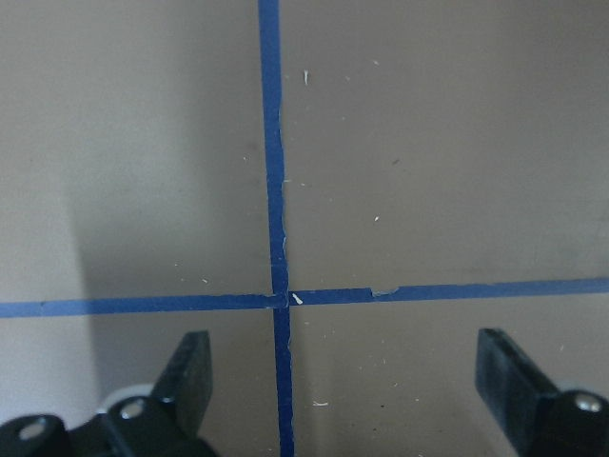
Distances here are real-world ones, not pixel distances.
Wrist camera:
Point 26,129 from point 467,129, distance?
0.232 m.
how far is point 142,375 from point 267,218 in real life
0.134 m.
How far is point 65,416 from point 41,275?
0.103 m.
